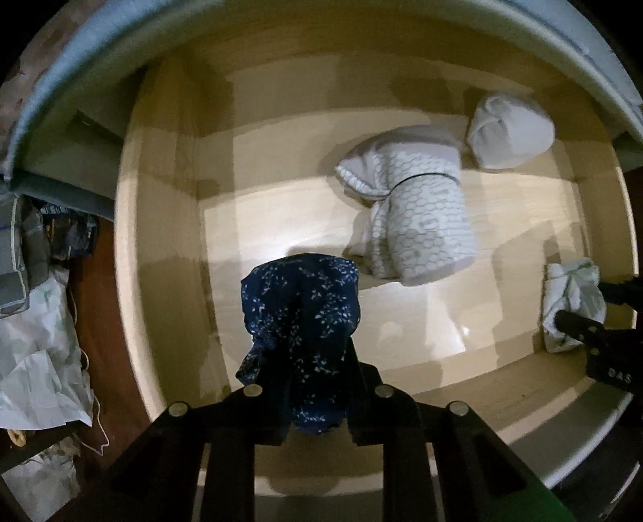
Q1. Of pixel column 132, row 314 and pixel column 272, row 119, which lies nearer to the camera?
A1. Pixel column 132, row 314.

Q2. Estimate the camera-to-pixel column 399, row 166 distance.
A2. About 12.0 cm.

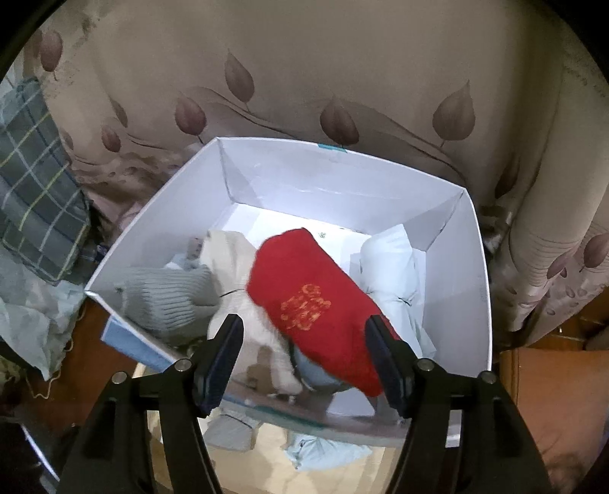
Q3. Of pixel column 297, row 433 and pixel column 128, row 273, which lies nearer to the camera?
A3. Pixel column 128, row 273.

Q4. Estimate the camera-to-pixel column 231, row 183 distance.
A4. About 30.1 cm.

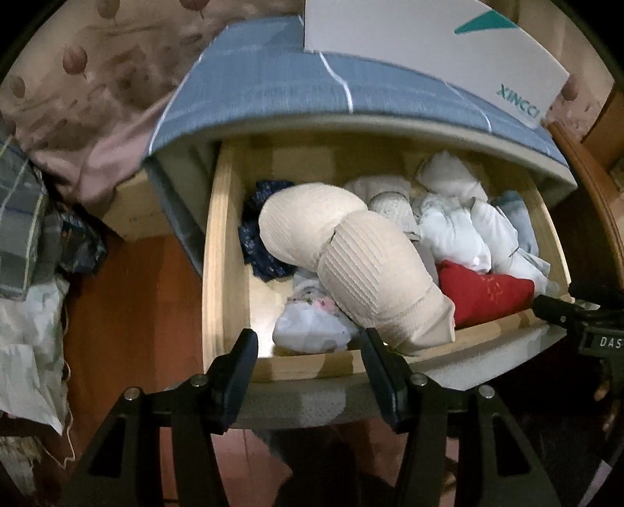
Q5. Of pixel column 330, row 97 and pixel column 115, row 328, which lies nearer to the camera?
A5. Pixel column 330, row 97.

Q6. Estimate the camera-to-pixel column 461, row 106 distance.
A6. About 13.2 cm.

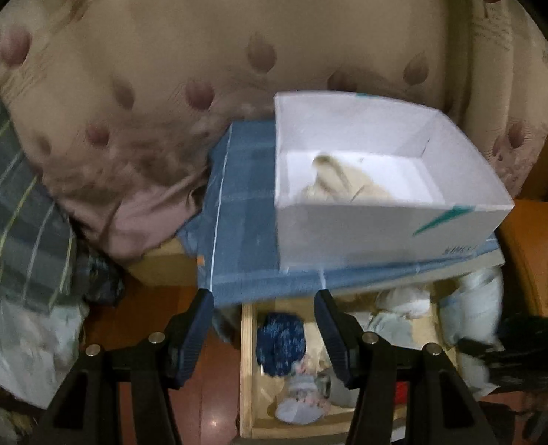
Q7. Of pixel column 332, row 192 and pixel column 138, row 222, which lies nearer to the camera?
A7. Pixel column 332, row 192.

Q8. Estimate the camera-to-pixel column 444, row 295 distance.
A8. About 33.7 cm.

